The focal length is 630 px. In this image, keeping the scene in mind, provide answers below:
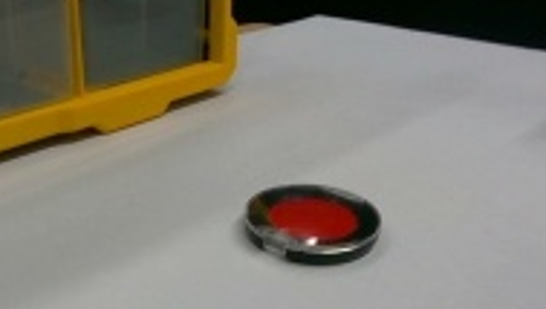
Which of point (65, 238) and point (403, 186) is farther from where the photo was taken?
point (403, 186)

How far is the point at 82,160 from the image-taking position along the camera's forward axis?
0.350 metres

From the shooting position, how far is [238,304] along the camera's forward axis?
0.236 meters

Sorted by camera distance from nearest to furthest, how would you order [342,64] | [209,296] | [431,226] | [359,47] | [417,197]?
[209,296] < [431,226] < [417,197] < [342,64] < [359,47]

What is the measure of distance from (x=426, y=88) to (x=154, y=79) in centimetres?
21.9

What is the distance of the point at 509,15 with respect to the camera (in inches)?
29.02

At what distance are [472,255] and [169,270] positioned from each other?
0.132 meters

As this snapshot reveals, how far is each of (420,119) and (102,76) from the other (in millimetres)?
216

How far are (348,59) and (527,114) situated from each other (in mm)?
176

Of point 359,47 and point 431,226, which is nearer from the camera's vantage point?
point 431,226

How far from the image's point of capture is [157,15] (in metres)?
0.416

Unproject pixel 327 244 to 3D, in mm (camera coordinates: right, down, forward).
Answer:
(23, 38, 268)

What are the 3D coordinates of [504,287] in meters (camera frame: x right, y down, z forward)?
(0.092, 0.053, 0.260)

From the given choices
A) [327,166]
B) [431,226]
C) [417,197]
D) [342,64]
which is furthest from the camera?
[342,64]

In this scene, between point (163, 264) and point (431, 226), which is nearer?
point (163, 264)

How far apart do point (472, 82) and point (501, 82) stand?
0.024 m

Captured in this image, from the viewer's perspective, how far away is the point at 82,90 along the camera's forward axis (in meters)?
0.379

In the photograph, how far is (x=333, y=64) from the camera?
0.562 meters

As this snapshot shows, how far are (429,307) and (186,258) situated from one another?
0.099 m

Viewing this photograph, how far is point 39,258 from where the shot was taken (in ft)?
0.837

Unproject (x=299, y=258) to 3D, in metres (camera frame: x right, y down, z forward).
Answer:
(0.010, 0.044, 0.266)

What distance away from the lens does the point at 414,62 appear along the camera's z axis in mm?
587

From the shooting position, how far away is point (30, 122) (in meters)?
0.350
